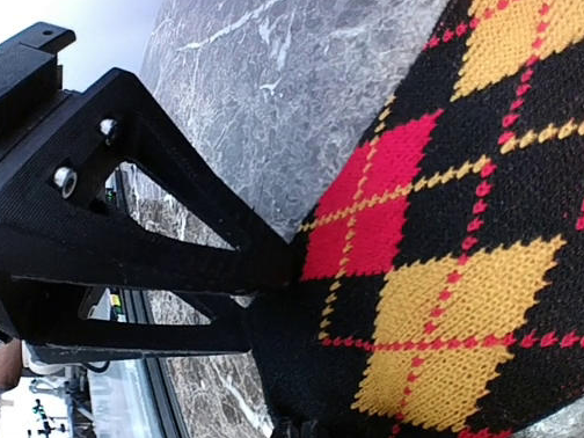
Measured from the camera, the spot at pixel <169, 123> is 11.1 centimetres away.
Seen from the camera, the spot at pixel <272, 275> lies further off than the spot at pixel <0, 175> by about 3.6 centimetres.
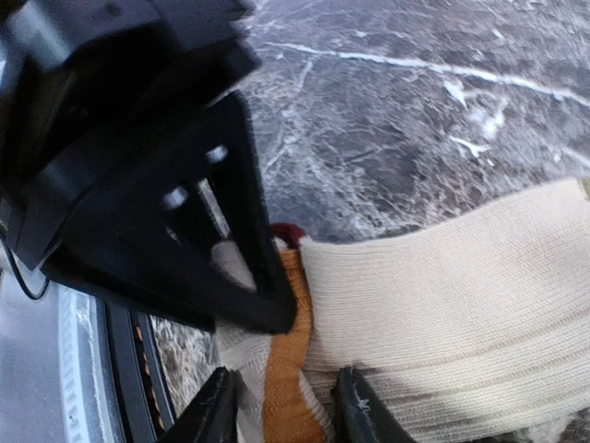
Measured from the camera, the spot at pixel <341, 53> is 18.7 centimetres away.
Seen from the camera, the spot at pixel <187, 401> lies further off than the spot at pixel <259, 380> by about 3.7 centimetres.
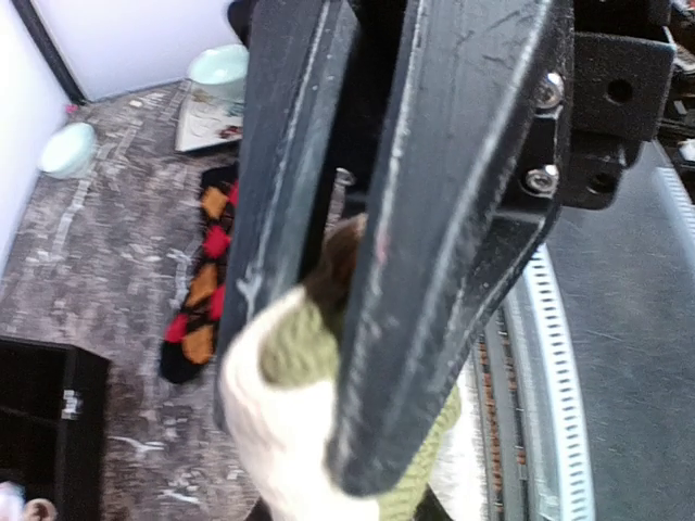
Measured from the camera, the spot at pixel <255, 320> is 4.3 centimetres away.
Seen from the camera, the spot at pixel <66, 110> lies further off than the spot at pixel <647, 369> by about 30.1 centimetres.
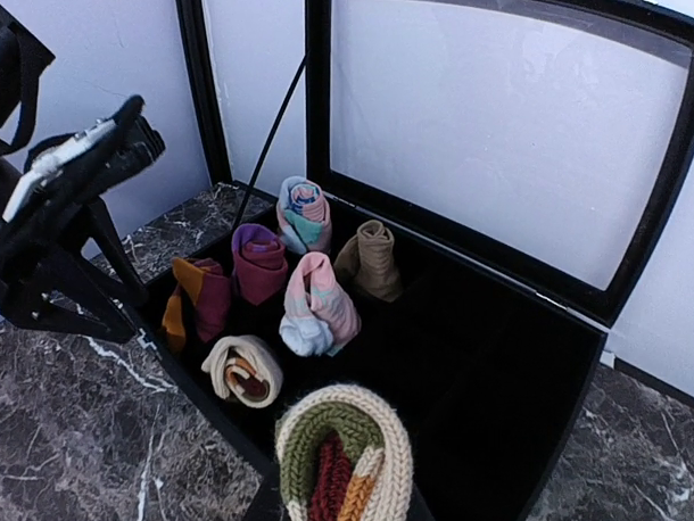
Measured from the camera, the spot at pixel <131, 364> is 34.6 centimetres away.
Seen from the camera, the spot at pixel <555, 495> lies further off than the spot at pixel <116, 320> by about 3.6 centimetres.
